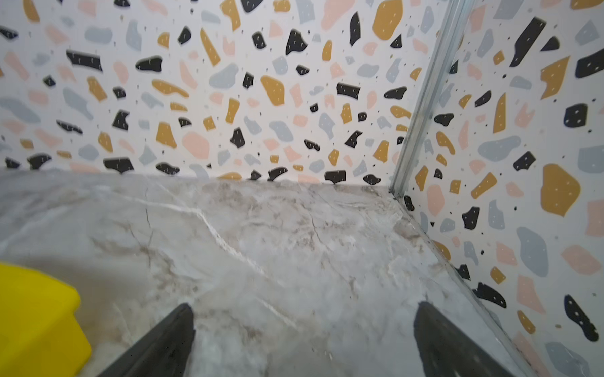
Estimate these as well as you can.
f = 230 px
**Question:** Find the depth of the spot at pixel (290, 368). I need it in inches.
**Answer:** Approx. 9.0 in

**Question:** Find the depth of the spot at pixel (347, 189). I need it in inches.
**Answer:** Approx. 21.1 in

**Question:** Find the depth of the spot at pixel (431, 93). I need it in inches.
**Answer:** Approx. 19.1 in

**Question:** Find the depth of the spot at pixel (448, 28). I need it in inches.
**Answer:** Approx. 17.1 in

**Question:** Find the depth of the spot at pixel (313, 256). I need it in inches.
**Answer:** Approx. 13.9 in

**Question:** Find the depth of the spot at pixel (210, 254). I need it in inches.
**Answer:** Approx. 13.1 in

